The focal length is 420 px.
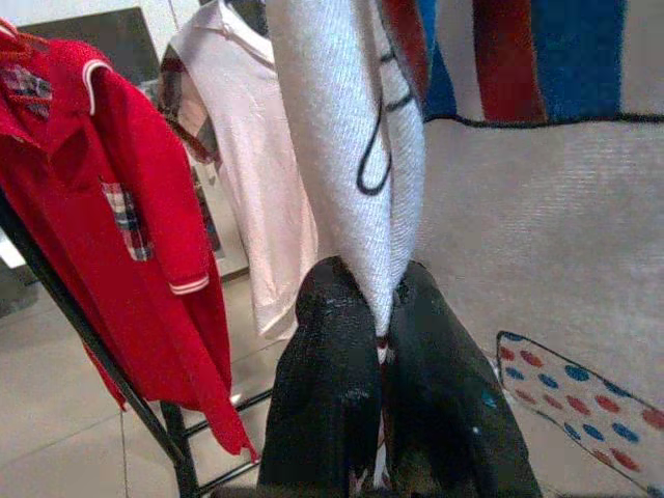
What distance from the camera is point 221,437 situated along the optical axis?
0.690m

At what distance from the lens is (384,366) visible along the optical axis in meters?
0.070

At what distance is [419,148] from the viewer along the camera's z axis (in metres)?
0.072

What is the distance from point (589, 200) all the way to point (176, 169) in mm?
391

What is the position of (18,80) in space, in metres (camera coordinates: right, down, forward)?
(-0.344, -0.187, 0.452)

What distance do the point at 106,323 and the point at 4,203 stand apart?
0.225 metres

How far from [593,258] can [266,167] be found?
589 millimetres

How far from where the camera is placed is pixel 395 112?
6.7 cm

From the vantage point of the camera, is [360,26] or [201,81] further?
[201,81]

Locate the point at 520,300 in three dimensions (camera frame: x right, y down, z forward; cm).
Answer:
(5.1, 1.3, 11.5)

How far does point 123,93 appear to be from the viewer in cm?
39.1

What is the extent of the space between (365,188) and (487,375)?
0.113 feet

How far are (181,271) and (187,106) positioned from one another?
322 millimetres

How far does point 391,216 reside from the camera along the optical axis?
0.073m

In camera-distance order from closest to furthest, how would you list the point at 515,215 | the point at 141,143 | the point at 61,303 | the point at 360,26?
the point at 360,26
the point at 515,215
the point at 141,143
the point at 61,303

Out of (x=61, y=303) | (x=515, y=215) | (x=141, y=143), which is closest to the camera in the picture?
(x=515, y=215)

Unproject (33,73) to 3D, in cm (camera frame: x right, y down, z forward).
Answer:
(-32.2, -19.1, 44.5)

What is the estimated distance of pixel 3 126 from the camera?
433mm

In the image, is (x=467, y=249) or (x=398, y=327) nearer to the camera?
(x=398, y=327)

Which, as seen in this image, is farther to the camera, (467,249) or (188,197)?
(188,197)

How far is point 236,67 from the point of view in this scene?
572 mm

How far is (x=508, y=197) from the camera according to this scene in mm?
95
